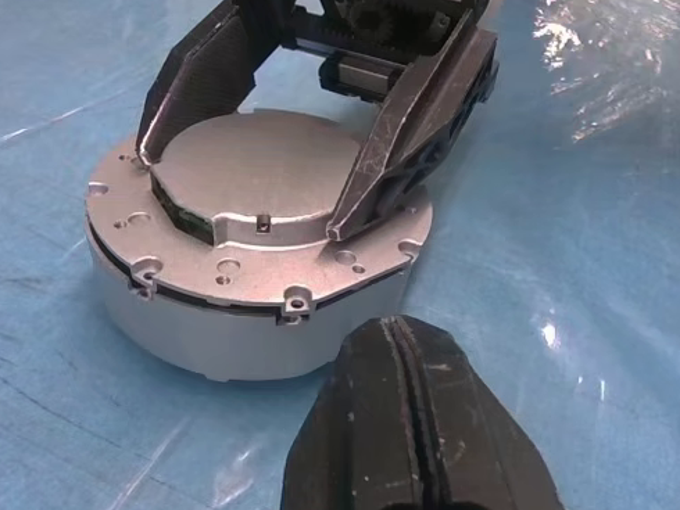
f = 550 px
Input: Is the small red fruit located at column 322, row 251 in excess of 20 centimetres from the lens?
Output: Small red fruit not visible
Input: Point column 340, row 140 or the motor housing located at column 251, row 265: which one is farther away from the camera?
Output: Point column 340, row 140
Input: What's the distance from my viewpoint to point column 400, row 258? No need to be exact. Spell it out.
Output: Thirteen centimetres
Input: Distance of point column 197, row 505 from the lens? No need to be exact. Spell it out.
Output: Twelve centimetres
